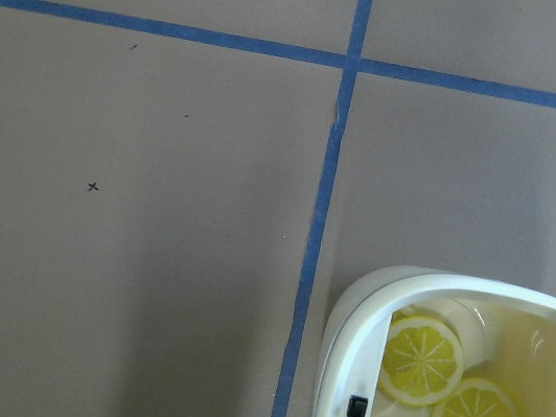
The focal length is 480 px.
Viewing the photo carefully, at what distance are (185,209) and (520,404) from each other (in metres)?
0.260

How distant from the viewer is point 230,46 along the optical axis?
1.167 ft

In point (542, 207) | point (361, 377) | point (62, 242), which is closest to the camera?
point (361, 377)

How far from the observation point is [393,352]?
1.058 ft

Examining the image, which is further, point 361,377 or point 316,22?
point 316,22

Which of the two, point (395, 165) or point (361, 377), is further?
point (395, 165)

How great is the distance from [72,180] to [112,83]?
77mm

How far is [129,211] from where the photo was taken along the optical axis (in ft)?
1.166

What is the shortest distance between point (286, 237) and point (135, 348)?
13.5 centimetres

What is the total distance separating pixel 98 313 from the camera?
35.3 centimetres

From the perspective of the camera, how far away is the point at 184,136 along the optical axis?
35.5 cm

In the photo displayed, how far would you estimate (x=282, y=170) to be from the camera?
0.349 m

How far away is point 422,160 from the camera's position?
0.342 meters

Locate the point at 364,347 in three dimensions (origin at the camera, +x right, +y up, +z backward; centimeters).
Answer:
(3.8, -6.1, -21.0)

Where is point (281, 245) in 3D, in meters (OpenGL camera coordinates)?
(0.003, -0.026, -0.346)

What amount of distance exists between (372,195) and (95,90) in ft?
0.714

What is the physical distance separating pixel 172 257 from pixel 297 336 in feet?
0.347

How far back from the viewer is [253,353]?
0.344 m

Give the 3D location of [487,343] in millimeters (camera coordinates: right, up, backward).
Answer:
(143, -92, -325)

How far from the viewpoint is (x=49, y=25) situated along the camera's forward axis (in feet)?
1.201

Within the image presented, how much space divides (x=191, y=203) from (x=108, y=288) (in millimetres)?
87

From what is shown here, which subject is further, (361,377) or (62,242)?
(62,242)

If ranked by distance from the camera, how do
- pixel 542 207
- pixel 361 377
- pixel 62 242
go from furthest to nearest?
pixel 62 242 → pixel 542 207 → pixel 361 377
